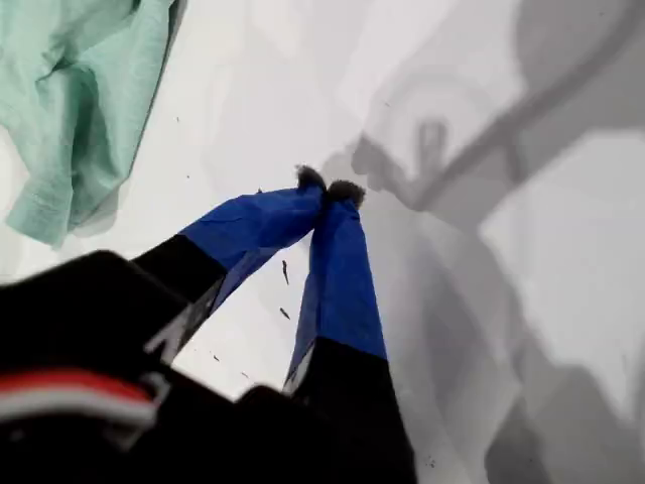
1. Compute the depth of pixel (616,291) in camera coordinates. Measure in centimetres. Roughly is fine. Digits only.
13
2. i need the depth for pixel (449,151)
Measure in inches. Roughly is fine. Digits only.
6
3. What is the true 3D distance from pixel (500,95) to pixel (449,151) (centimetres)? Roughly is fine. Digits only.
2
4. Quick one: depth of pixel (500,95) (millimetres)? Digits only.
144
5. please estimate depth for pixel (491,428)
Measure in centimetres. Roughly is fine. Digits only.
16
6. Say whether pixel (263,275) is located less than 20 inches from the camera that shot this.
Yes.
